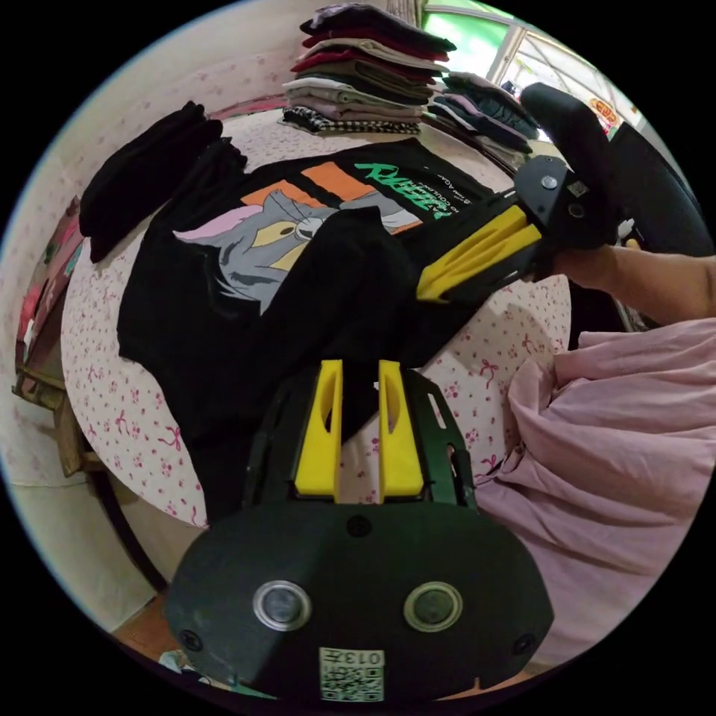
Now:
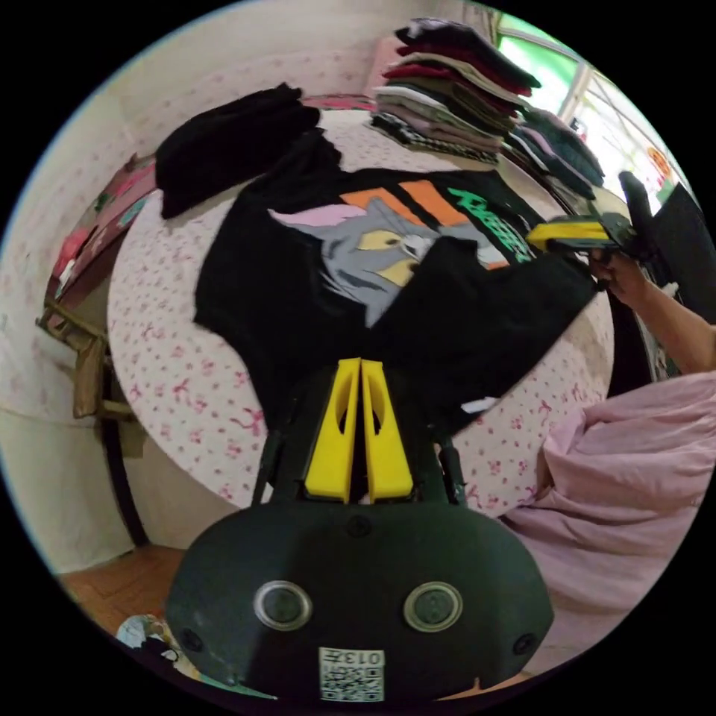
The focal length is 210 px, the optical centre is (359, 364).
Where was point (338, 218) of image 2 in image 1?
[235, 221]
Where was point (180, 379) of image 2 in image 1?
[119, 411]
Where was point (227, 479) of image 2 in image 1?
[169, 496]
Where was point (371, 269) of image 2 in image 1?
[264, 264]
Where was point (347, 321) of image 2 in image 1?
[246, 321]
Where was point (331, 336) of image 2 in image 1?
[227, 340]
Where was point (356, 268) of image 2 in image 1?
[250, 266]
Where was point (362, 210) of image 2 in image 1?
[259, 207]
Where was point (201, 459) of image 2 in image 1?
[147, 481]
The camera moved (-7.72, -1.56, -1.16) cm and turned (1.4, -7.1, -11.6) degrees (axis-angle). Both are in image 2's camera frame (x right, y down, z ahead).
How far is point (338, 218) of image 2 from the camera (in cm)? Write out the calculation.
In image 1: (235, 221)
Lens distortion: too large to triangulate
Estimated depth ≈ 27.4 cm
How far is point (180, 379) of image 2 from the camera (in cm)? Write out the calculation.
In image 1: (119, 411)
Lens distortion: too large to triangulate
Estimated depth ≈ 20.2 cm
